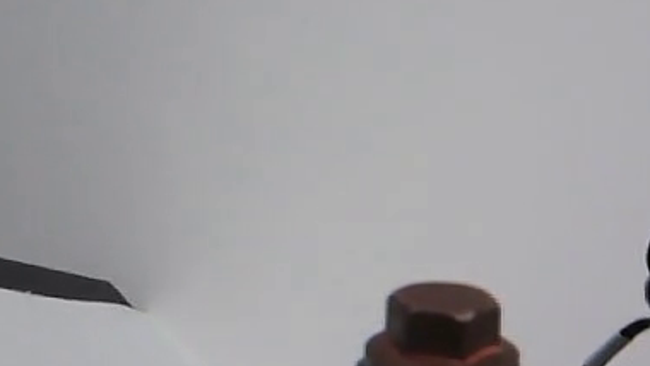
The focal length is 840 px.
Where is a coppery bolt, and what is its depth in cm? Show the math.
Location: (440, 320)
Endpoints: (387, 320), (500, 320)
Size in the image = 500 − 387 = 113 px
True size ≈ 1.5 cm
Depth = focal length × true size ÷ size in the image = 840 × 1.5 ÷ 113 = 11.2 cm
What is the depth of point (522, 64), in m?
0.73
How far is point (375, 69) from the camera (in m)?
0.79
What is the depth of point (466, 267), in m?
0.75
